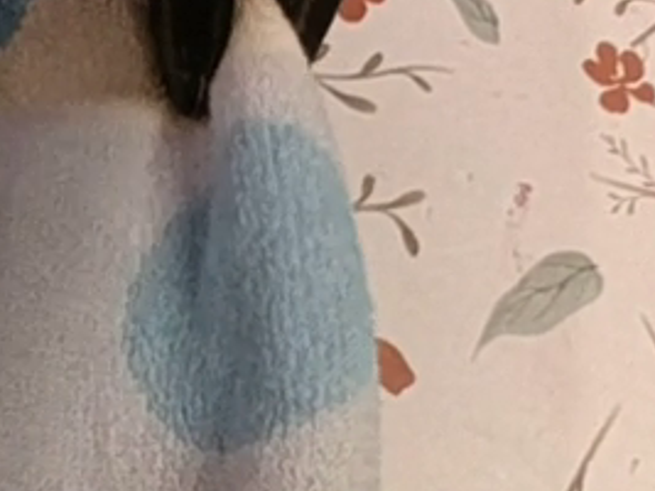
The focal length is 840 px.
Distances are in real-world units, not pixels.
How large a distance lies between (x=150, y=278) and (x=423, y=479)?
53 mm

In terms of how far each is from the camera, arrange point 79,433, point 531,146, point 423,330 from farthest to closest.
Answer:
point 531,146 > point 423,330 > point 79,433

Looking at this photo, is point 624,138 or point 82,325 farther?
point 624,138

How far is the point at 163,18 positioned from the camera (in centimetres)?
11.6

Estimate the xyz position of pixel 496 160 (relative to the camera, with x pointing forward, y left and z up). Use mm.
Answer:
(157, -32, 16)

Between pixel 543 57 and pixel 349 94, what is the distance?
0.046m

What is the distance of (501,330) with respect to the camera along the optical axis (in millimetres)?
143

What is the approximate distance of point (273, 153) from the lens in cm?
11.3

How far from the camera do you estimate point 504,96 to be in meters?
0.163

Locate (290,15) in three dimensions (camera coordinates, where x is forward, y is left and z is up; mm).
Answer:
(123, 5, 34)

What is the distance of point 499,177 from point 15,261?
88 mm

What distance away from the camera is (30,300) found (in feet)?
0.378

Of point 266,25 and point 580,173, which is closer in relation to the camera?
point 266,25

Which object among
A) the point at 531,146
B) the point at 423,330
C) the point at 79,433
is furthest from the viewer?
the point at 531,146

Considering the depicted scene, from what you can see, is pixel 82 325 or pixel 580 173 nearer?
pixel 82 325

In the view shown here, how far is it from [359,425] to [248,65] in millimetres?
54

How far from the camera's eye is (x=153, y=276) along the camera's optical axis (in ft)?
0.394

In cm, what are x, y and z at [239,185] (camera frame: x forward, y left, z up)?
(11.2, 1.2, 0.8)

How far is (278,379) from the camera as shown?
0.101 metres

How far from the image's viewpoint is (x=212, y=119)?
122mm

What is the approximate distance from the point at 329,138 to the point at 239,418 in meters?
0.042

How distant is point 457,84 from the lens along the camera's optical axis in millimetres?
162
